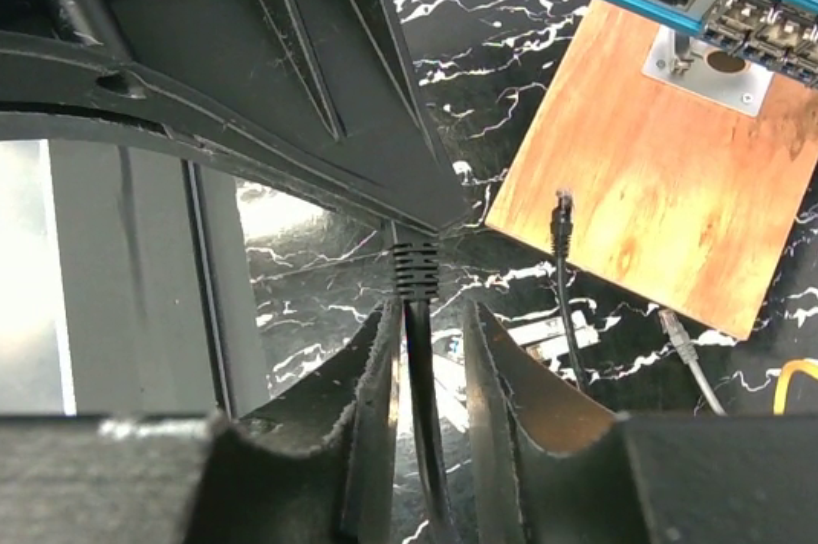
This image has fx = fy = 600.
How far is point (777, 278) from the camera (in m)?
0.47
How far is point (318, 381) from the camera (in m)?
0.09
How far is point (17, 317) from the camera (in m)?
0.51
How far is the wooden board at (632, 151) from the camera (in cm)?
47.8
